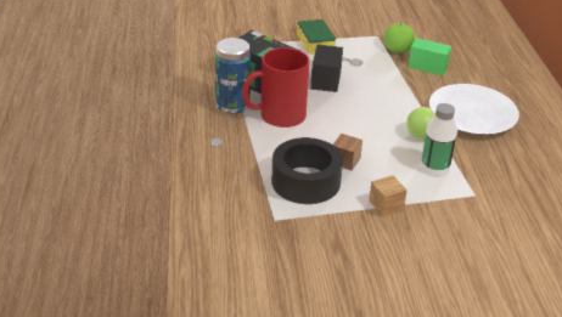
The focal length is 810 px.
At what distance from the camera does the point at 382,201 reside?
4.031ft

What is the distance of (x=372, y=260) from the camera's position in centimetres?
116.9

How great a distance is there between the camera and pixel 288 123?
55.87 inches

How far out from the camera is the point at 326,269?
115.3cm

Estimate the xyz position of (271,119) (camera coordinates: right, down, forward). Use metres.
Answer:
(-0.016, -0.068, 1.420)

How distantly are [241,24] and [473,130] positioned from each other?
1.876 feet

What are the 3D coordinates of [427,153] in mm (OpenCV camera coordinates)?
(238, -7, 1308)

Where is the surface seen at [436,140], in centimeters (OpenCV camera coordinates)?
(24.8, -2.9, 128.2)

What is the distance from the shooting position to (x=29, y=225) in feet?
7.884

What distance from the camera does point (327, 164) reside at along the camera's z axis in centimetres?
130.6

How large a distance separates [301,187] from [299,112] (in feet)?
0.704

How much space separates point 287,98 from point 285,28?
37.2 cm

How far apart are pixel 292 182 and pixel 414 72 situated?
1.564ft

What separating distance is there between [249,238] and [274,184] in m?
0.116

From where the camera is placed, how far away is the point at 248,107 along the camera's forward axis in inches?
55.66

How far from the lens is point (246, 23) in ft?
5.663

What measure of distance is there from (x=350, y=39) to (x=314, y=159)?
1.485ft

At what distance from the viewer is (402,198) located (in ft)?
4.067
